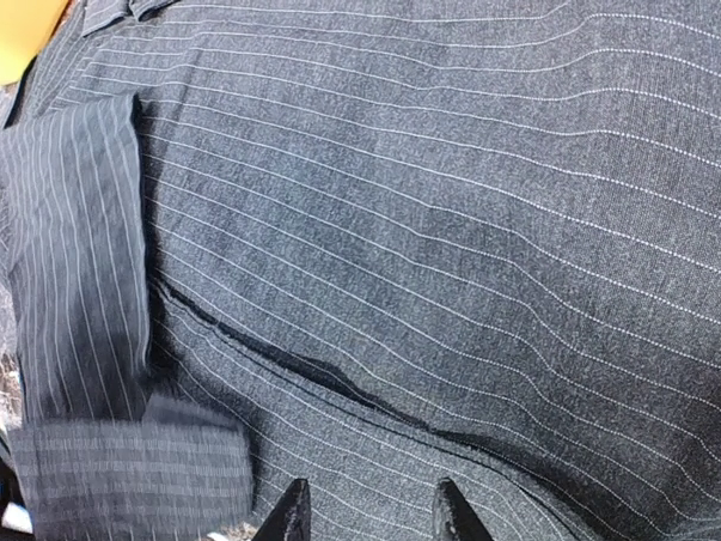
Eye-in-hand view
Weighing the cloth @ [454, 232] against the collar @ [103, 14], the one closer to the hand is the cloth.
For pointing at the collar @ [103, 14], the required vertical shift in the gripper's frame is up.
